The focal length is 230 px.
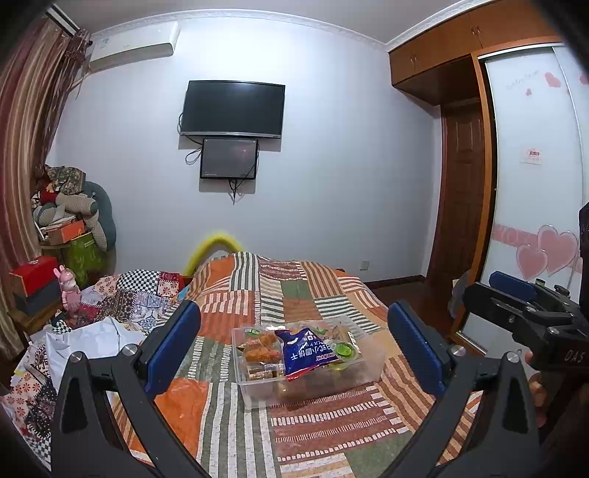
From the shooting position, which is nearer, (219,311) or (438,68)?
(219,311)

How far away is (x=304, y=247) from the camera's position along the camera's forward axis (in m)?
1.826

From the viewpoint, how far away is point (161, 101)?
1248mm

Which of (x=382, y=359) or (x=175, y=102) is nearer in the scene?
(x=382, y=359)

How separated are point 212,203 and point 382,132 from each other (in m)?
1.565

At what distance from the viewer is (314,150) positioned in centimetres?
165.6

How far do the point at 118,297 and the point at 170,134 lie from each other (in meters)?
1.173

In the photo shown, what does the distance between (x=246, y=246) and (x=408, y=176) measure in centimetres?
163.3

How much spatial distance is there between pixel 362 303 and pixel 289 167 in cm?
120.0

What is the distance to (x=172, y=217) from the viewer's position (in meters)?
1.484

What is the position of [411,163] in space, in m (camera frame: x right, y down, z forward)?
(1.136, -0.727, 1.927)

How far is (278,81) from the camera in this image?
145.0 cm

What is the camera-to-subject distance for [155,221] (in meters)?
1.451

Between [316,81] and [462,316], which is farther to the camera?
[316,81]

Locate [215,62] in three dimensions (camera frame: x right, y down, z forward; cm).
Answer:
(-61.6, -134.9, 127.6)

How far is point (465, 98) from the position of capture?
56.21 inches

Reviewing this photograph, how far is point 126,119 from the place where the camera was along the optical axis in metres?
1.192

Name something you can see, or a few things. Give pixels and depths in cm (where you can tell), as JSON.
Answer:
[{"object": "blue snack bag", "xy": [306, 349], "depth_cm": 30.9}, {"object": "bed", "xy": [291, 291], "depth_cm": 80.5}, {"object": "green jelly cup", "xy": [345, 349], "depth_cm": 34.5}, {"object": "clear plastic box", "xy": [369, 365]}, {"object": "TV", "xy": [234, 109], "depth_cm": 136.5}, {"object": "white sheet", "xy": [96, 331]}]
